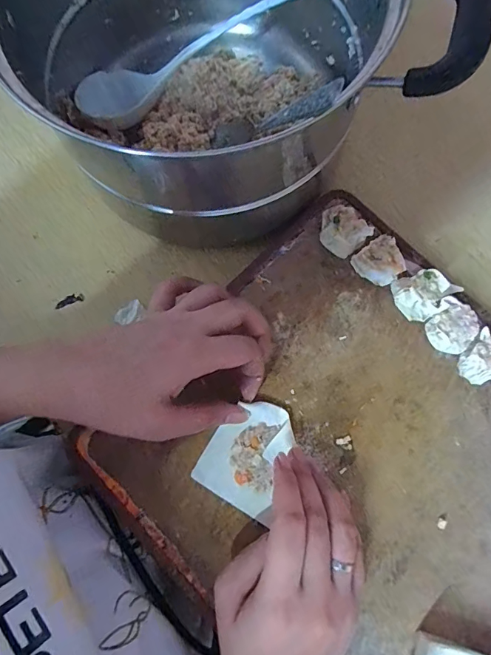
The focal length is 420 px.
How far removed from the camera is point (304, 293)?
0.329m

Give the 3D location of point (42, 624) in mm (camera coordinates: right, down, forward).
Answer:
(-100, 146, 204)

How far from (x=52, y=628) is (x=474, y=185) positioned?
0.438 m

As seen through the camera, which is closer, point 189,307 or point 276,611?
point 276,611

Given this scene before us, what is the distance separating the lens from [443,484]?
0.972 feet

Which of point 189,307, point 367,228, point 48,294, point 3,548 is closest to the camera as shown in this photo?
point 3,548

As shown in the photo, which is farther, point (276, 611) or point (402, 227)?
point (402, 227)

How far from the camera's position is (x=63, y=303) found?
13.72 inches

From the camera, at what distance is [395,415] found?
306mm

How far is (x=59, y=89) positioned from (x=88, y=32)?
0.219 ft

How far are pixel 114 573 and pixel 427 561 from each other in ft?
0.693

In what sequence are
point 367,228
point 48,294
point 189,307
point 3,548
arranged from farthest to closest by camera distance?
point 48,294, point 367,228, point 189,307, point 3,548

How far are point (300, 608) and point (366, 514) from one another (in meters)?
0.093

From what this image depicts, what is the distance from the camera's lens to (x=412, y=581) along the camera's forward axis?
280 mm

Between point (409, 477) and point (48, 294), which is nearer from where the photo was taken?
point (409, 477)

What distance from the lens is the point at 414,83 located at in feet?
0.754

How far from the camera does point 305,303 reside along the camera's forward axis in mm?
328

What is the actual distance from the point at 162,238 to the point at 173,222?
0.017 metres

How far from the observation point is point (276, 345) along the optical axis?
1.053 ft

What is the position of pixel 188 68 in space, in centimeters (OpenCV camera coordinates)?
(-4.5, -20.5, 32.9)

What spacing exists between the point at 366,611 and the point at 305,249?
263 mm

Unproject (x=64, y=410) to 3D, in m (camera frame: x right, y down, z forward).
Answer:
(-0.108, 0.050, 0.249)

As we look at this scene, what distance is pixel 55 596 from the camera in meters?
0.215
